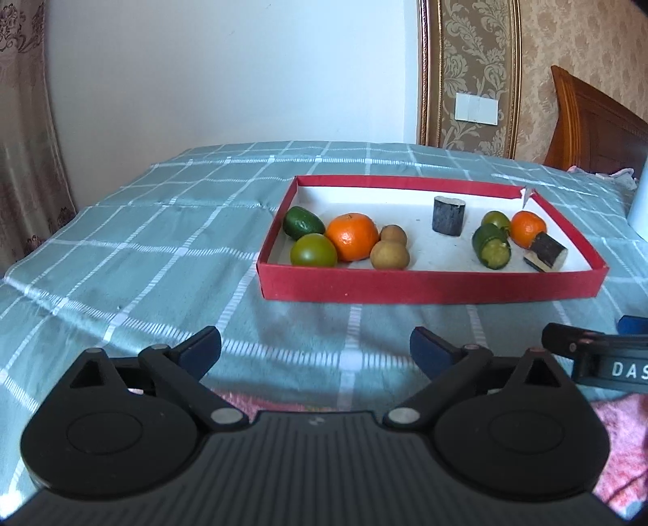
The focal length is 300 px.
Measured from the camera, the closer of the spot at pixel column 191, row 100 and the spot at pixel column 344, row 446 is the spot at pixel column 344, row 446.
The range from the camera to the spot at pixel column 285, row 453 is 4.9 centimeters.
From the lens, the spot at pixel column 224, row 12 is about 64.5 centimeters away.
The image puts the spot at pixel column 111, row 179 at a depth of 86.4 centimeters.
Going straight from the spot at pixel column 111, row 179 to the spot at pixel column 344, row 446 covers 113.3 centimeters.
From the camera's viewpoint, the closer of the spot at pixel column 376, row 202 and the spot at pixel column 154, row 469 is the spot at pixel column 154, row 469.
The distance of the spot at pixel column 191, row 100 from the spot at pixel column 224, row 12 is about 29.8 centimeters.
